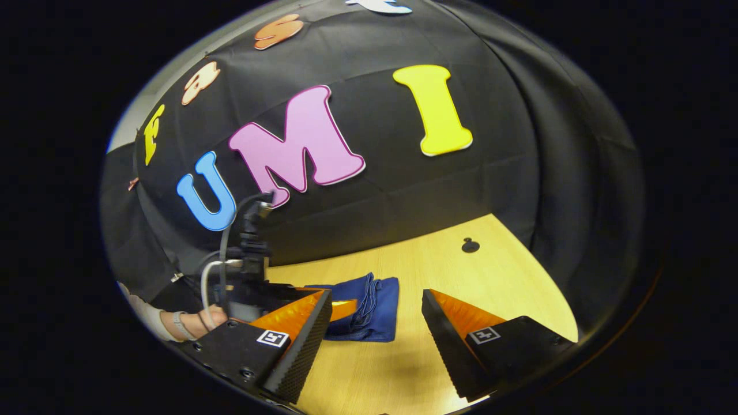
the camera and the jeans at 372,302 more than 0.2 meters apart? Yes
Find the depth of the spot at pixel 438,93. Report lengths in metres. 0.378 meters
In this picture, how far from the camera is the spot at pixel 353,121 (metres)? 0.431 meters
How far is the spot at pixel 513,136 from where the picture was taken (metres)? 0.421 meters
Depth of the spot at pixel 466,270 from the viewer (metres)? 0.428 meters
